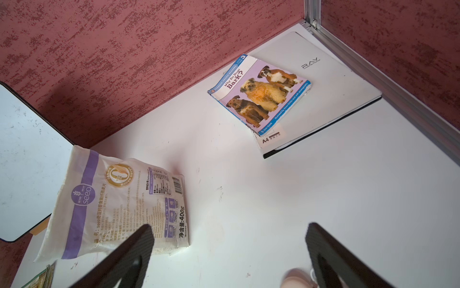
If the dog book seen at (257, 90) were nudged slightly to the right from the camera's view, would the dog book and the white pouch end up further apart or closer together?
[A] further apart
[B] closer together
[A] further apart

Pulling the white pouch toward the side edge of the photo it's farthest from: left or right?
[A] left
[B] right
[B] right

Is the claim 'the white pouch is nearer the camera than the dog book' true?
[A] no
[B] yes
[B] yes

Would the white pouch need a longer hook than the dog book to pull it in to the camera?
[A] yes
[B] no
[B] no

